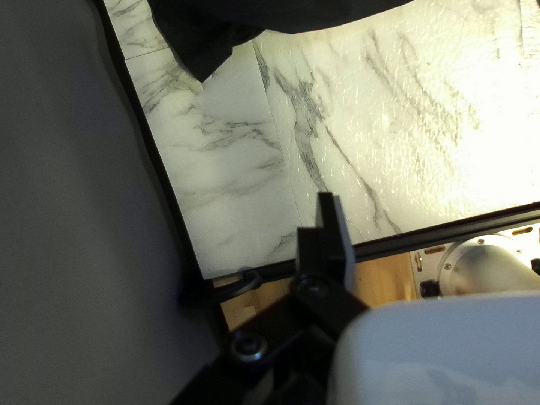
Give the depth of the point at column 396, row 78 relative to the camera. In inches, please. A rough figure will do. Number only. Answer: 20
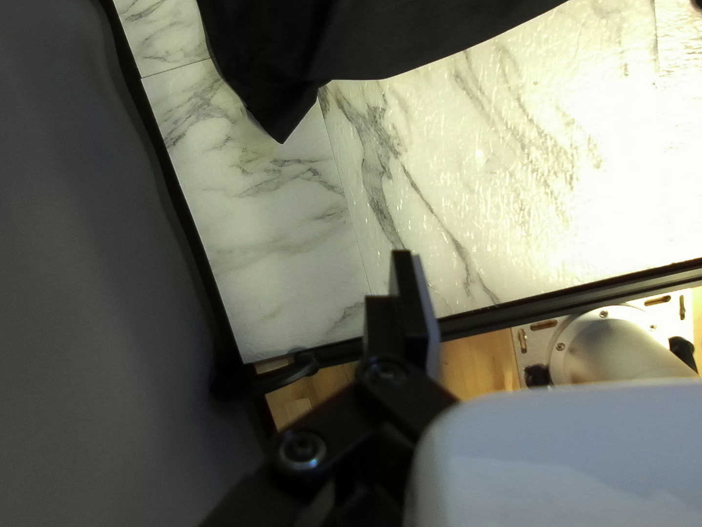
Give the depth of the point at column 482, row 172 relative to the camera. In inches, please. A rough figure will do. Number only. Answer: 21
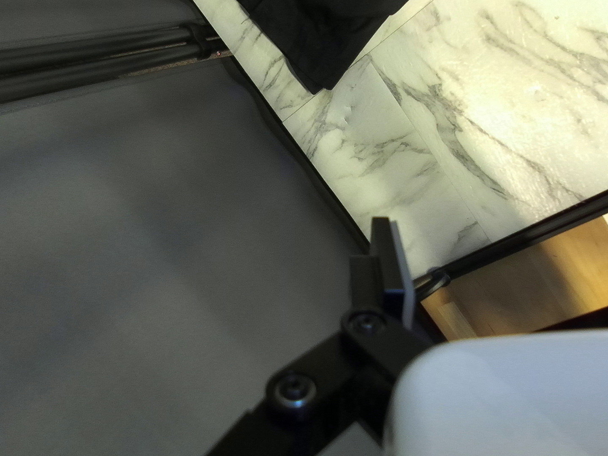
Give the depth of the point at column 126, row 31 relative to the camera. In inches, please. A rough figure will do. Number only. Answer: 22
